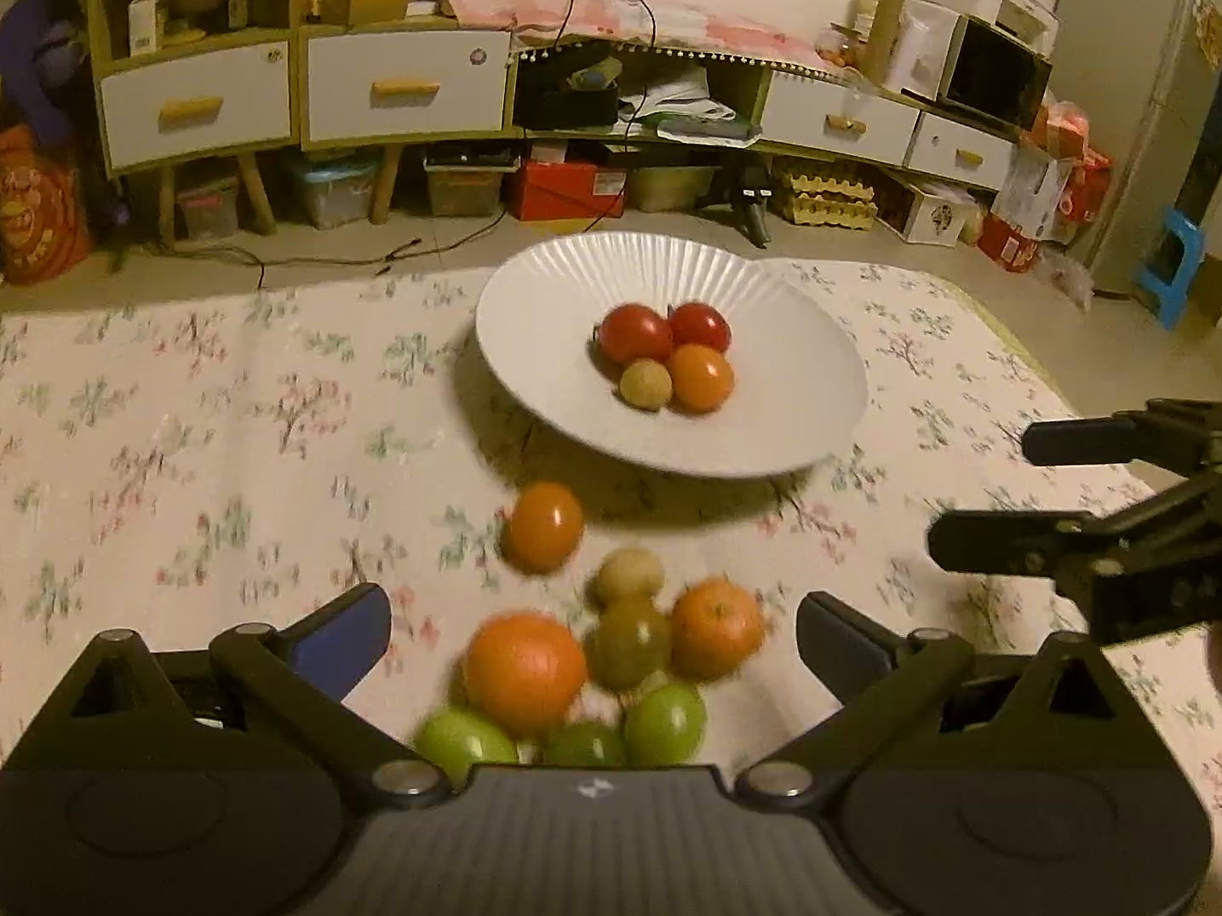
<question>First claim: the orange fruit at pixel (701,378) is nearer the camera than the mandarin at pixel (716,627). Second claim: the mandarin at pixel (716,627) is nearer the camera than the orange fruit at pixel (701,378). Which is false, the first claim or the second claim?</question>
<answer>The first claim</answer>
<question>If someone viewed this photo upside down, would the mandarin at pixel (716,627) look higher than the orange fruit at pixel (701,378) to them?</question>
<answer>Yes</answer>
